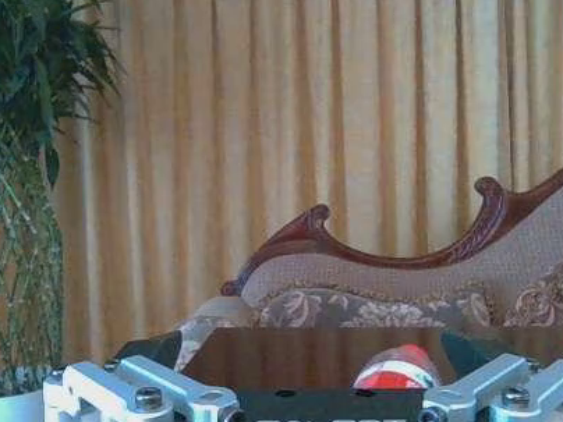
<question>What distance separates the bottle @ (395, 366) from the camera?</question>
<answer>~15.2in</answer>
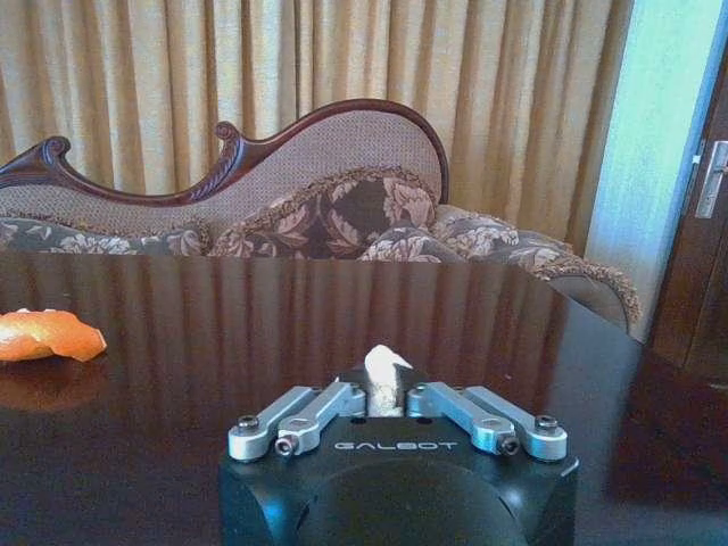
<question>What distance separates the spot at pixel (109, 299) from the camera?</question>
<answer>~13.7in</answer>
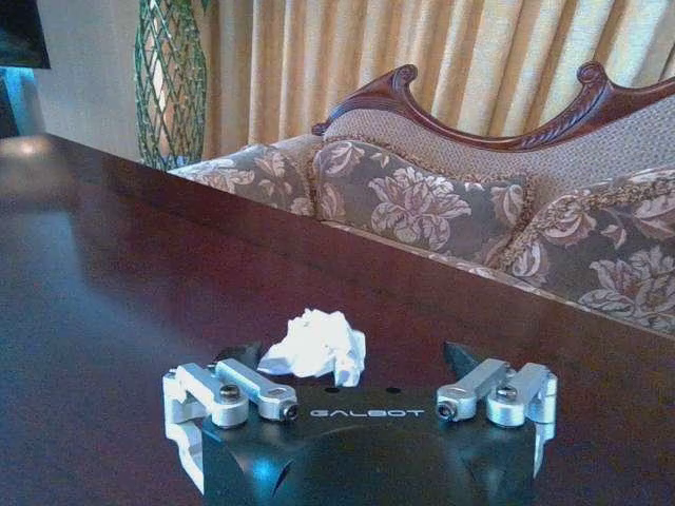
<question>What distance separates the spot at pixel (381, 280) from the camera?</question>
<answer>~12.2in</answer>
